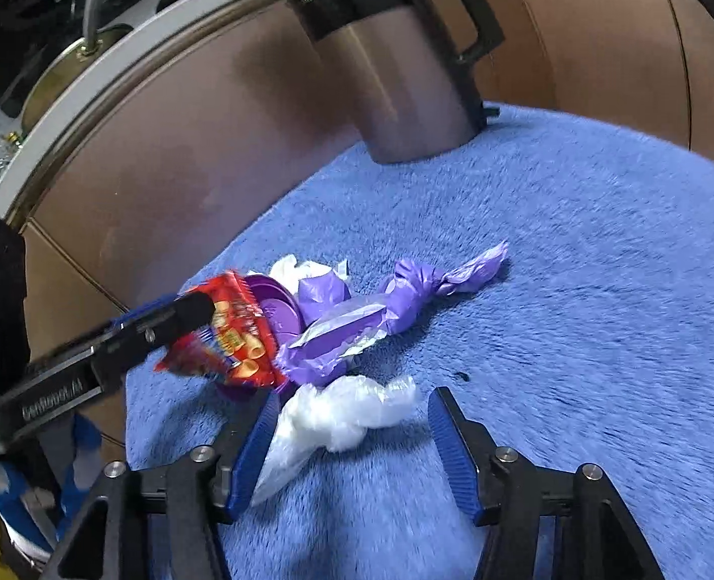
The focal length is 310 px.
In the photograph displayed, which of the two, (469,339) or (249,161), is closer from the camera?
(469,339)

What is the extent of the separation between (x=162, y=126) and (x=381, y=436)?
41.6cm

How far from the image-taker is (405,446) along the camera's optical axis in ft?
0.418

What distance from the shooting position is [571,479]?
0.059 m

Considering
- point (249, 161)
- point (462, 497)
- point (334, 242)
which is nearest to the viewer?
point (462, 497)

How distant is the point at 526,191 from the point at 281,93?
0.345m

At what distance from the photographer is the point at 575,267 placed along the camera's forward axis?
14.3 centimetres

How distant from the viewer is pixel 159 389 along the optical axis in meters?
0.257

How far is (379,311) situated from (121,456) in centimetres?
63.4

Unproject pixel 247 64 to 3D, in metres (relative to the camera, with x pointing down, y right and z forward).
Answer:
(-0.308, -0.144, 0.319)

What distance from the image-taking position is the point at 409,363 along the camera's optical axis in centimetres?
15.7

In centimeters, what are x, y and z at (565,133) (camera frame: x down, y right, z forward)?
(-15.9, 20.5, 22.8)

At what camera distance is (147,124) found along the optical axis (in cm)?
28.8

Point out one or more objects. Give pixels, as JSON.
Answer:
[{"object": "clear plastic bag", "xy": [341, 419]}]

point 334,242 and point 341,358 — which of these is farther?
point 334,242

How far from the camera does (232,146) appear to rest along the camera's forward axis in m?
0.363

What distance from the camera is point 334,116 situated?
417 millimetres

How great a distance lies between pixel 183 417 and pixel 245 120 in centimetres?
36.3
